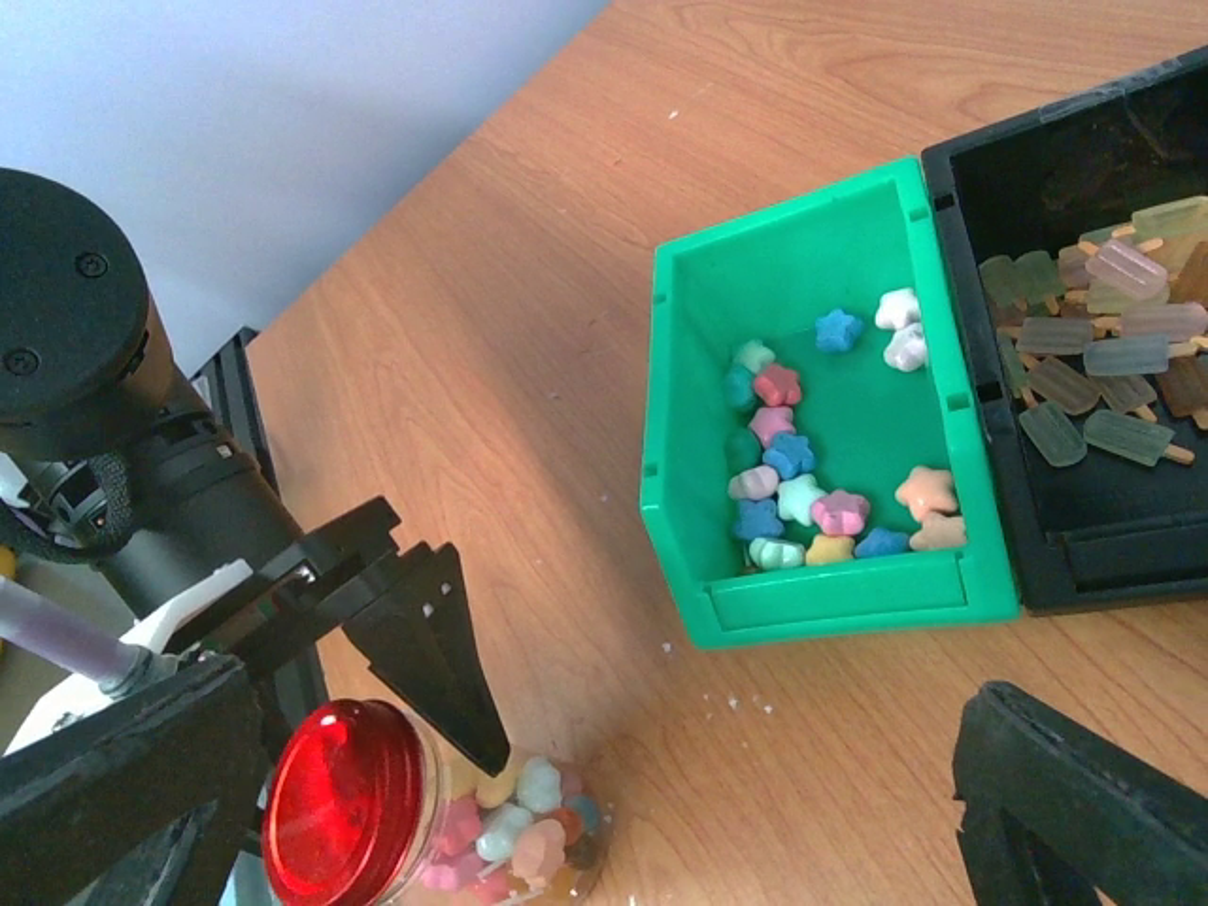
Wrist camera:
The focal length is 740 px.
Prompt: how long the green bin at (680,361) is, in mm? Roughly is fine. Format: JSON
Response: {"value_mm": 184}

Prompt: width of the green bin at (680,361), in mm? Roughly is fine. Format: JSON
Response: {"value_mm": 120}

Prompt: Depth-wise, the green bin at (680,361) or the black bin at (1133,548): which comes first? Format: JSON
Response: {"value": "black bin"}

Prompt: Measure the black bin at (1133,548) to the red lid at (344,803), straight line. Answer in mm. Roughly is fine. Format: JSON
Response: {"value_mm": 254}

